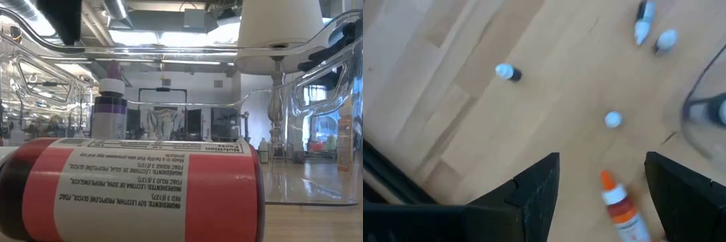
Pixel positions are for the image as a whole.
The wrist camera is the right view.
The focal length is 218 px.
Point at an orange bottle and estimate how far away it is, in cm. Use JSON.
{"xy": [621, 206], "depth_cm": 25.7}
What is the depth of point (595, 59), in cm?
28.3
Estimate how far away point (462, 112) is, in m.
0.312
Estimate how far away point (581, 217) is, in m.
0.296
